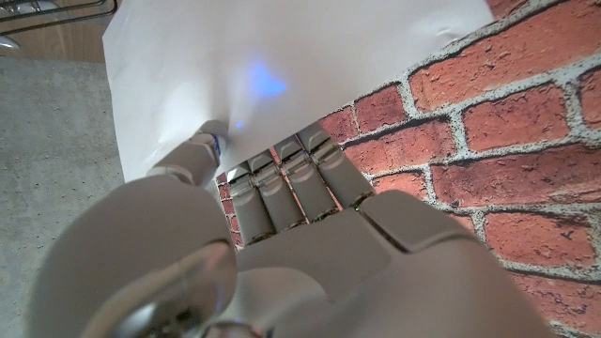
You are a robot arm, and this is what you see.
[INFO] pixel (545, 64) depth (from camera): 22.3 centimeters.
[INFO] pixel (412, 161) depth (from camera): 34.2 centimeters.
[INFO] pixel (500, 64) depth (from camera): 24.5 centimeters.
[INFO] pixel (333, 131) depth (from camera): 44.0 centimeters.
[INFO] pixel (442, 109) depth (from camera): 29.4 centimeters.
